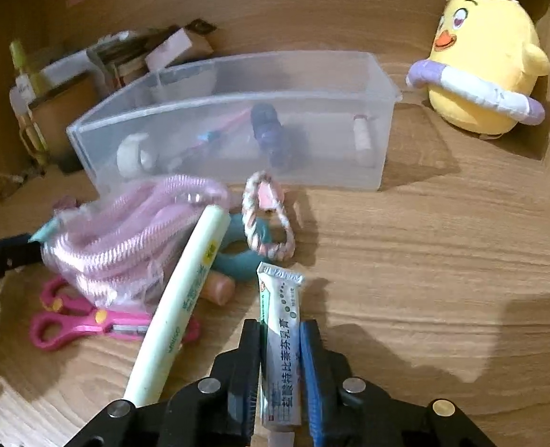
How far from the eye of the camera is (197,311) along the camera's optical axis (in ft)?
0.482

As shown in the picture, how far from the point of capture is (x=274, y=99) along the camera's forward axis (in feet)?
0.555

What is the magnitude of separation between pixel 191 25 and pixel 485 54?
14.08 inches

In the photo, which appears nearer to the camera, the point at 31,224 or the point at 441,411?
the point at 441,411

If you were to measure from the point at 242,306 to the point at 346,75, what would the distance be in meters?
0.265

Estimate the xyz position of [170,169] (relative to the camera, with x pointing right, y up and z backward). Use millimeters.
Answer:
(-85, 45, -226)

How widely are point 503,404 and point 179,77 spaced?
0.415m

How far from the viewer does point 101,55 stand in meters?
0.286

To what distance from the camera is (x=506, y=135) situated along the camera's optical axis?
27.6 cm

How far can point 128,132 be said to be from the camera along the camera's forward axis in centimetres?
20.1

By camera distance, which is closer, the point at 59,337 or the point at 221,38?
the point at 59,337

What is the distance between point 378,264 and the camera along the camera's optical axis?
0.515 ft

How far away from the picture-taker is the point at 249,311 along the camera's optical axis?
14.4 centimetres

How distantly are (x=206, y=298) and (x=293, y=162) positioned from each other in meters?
0.111

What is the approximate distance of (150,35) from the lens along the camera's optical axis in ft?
1.092

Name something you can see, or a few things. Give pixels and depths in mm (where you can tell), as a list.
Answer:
- wooden desk (449,275): 145 mm
- long pale tube (177,304): 123 mm
- small ointment tube (280,360): 103 mm
- clear bin (235,108)

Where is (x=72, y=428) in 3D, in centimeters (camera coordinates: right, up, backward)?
(-10.8, -10.3, -9.7)

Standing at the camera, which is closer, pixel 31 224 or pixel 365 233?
pixel 365 233
